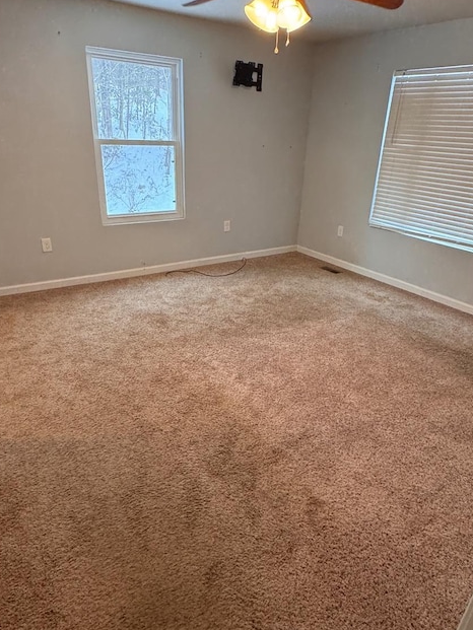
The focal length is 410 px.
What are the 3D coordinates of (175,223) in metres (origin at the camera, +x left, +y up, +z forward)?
(0.62, 0.92, 4.21)

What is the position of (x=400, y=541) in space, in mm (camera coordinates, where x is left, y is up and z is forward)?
(-619, -855, 1522)

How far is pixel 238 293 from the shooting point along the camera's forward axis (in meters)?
3.81

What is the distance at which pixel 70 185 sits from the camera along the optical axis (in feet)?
11.7

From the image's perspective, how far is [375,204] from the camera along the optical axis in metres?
4.16

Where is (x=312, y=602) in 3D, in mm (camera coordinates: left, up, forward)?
(-246, -934, 1310)

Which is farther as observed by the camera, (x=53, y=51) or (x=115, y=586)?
(x=53, y=51)

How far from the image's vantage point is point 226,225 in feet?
14.9

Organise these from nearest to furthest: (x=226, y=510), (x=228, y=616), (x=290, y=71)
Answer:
(x=228, y=616)
(x=226, y=510)
(x=290, y=71)

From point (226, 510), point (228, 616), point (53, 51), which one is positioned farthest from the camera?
point (53, 51)

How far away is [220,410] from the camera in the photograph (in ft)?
7.29

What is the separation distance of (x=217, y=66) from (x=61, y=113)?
151 cm

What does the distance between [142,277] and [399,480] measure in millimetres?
3075

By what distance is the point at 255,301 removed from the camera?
366 cm

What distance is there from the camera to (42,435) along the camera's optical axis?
199cm

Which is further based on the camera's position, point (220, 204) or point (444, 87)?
point (220, 204)

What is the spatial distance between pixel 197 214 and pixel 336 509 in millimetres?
3322

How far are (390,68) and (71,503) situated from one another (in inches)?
165

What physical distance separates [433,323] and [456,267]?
624 millimetres

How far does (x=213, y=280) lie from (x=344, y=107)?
88.4 inches

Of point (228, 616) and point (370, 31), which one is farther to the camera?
point (370, 31)

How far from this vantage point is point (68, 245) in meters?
3.72

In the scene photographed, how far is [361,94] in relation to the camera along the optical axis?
13.4 feet
